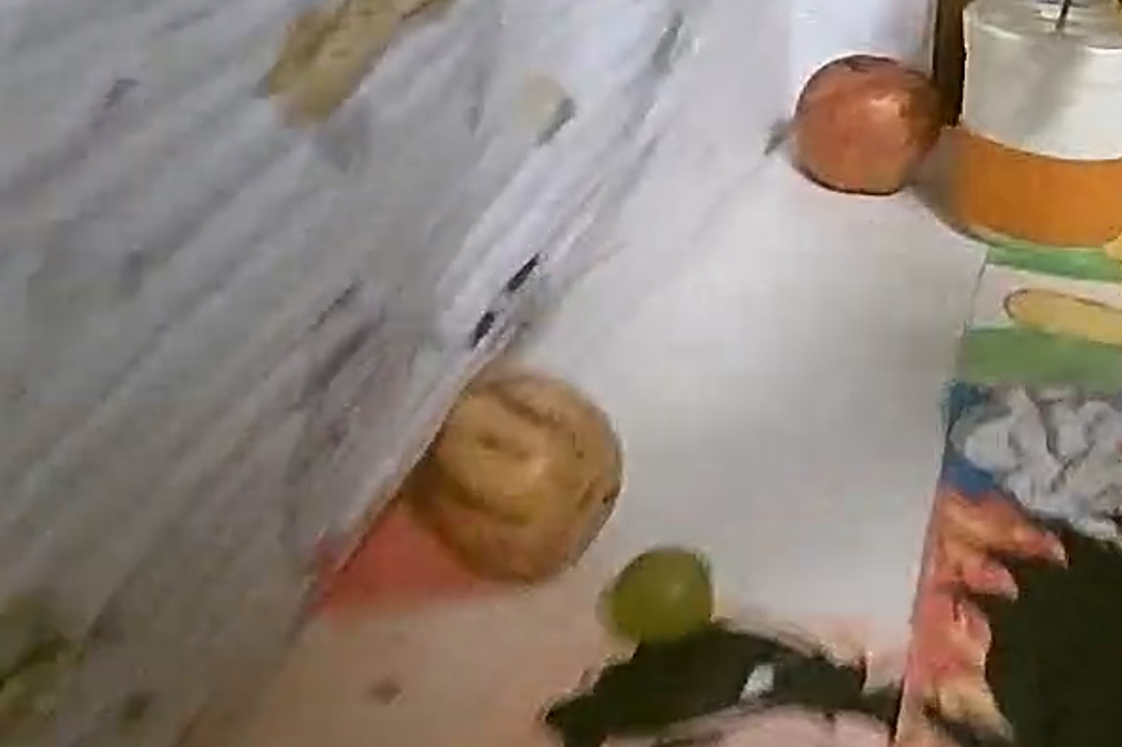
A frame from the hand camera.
If this photo were converted to a disparity image with closer points shown lighter, which would be darker, the apple or the green grape at (662, 594)? Return JSON.
Answer:
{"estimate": "the apple"}
To touch the green grape at (662, 594), would the camera have to travel farther than the apple is from it? Return JSON.
Answer:
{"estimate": "no"}
Someone meant to say 'the left one' of the green grape at (662, 594) and the apple, as the camera sees them, but said 'the right one' by mistake. Which did they intend, the green grape at (662, 594) or the apple? Return JSON.
Answer:
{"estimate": "the green grape"}
If this photo were turned upside down, would the green grape at (662, 594) show up to the left or right of the apple? Return JSON.
Answer:
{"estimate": "right"}
Which of the green grape at (662, 594) or the apple would a wiper moving downward from the image's top border reach sooner? Return JSON.
Answer:
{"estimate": "the apple"}
